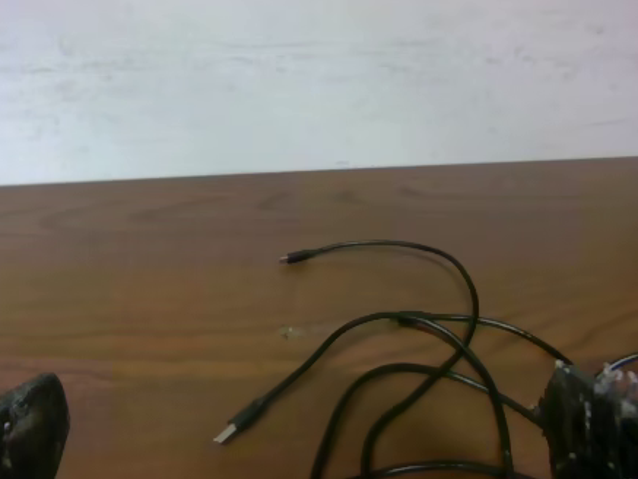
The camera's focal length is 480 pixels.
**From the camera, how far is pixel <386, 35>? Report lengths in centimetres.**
The depth is 54.5 centimetres.

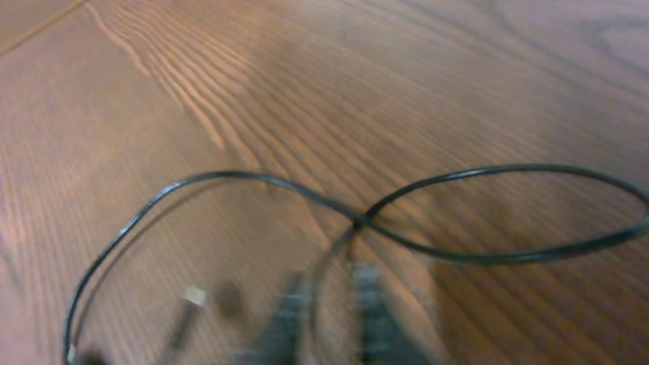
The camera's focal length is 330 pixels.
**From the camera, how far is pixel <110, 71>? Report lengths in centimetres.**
The depth is 37.9 centimetres.

